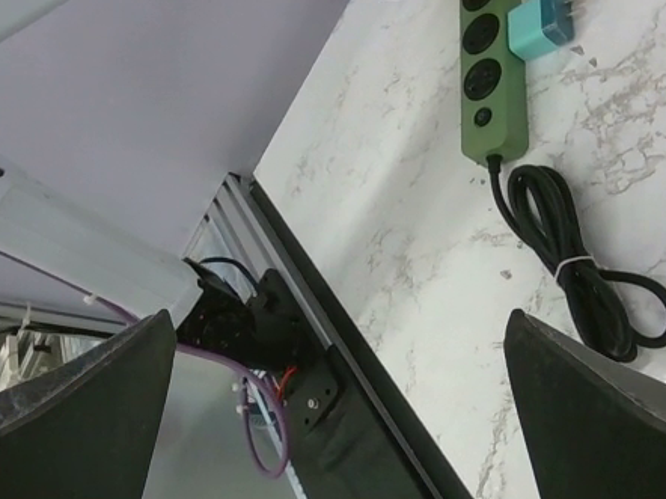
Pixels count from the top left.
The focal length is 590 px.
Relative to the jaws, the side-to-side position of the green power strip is 4.9 inches to the right.
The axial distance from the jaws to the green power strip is 13.2 inches.
